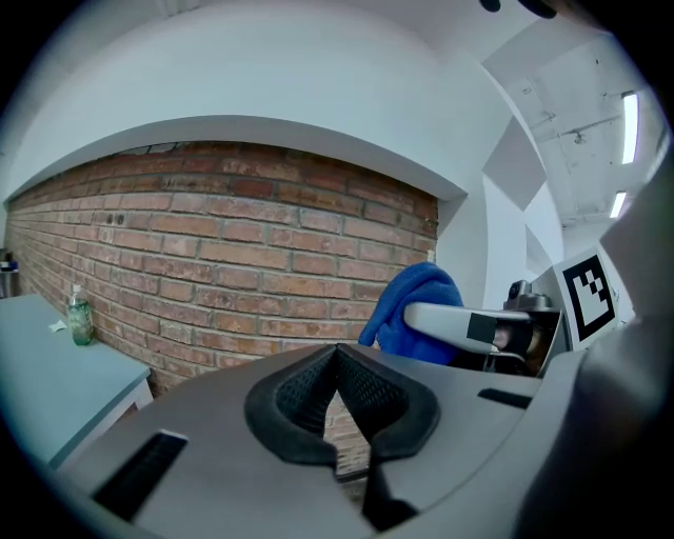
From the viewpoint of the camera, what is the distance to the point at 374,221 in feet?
1.460

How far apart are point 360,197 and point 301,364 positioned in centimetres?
44.9

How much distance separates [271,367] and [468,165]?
2.240 feet

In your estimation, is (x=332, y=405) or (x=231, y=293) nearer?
(x=231, y=293)

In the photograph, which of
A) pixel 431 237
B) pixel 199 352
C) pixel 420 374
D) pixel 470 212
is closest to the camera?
pixel 420 374

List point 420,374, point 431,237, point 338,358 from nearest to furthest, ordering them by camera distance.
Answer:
point 420,374, point 338,358, point 431,237

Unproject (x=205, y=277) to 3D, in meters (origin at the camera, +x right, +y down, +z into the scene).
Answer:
(-0.320, 0.022, 0.327)

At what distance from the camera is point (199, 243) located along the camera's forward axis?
32.1cm

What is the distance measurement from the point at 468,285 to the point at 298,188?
1.777 ft

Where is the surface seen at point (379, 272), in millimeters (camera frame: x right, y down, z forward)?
(129, 11, 452)

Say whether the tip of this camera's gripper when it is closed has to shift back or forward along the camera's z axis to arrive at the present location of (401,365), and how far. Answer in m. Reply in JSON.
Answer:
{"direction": "back", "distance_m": 0.039}

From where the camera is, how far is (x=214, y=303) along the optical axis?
0.333 metres

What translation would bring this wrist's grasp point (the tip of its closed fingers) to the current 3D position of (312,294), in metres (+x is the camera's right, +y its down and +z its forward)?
(-0.068, 0.013, 0.290)

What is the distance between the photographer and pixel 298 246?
0.389 meters

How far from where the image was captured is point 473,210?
0.367m

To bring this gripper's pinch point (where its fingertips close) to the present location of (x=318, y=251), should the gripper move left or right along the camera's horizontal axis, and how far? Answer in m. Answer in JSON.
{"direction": "left", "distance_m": 0.052}

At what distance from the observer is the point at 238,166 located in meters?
0.338

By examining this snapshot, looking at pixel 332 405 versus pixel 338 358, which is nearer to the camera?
pixel 338 358

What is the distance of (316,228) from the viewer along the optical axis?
0.401 metres

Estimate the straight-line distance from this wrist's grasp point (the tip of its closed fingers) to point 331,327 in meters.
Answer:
0.325

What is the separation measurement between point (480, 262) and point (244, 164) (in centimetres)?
68.8

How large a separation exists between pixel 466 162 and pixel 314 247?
566 mm

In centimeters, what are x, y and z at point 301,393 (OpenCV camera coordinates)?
(-1.8, 6.5, 6.9)

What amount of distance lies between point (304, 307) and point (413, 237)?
1.313 feet

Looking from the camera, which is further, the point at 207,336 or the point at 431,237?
the point at 431,237

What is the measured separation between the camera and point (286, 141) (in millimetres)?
292

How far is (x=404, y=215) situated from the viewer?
473 mm
